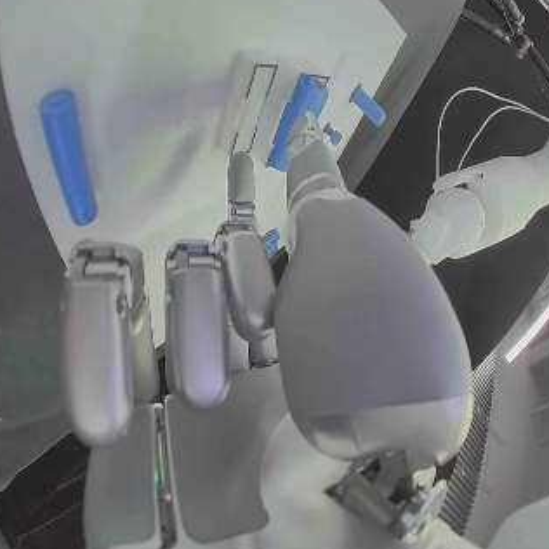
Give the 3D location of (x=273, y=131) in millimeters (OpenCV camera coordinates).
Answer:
(-1, -81, 154)

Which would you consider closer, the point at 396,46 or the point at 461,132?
the point at 396,46

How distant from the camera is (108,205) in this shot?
0.109 metres

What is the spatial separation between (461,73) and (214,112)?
723 mm

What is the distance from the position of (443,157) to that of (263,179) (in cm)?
64.0

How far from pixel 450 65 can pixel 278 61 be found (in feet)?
2.200

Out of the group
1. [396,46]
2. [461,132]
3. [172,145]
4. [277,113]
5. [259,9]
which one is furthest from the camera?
[461,132]

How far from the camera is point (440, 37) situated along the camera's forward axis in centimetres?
33.0

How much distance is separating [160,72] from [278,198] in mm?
214

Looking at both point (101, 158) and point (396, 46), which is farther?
point (396, 46)

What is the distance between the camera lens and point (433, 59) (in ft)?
1.371

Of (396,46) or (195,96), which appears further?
(396,46)

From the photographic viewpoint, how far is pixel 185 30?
7.3cm

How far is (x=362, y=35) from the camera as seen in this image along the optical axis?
157 millimetres

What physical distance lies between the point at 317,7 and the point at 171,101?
0.341 feet

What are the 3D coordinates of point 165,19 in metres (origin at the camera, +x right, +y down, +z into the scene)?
(-0.045, -0.078, 0.064)

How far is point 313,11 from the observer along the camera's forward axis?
108 mm

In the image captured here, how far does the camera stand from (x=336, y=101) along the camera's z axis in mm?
209

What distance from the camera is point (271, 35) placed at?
10.5 centimetres

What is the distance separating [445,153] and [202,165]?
71.7cm

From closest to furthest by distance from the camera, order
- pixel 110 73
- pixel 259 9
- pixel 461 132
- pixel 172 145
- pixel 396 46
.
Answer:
pixel 110 73 → pixel 259 9 → pixel 172 145 → pixel 396 46 → pixel 461 132

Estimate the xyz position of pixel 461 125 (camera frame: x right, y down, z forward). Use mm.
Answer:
(537, -319, 482)

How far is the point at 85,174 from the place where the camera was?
7.5cm
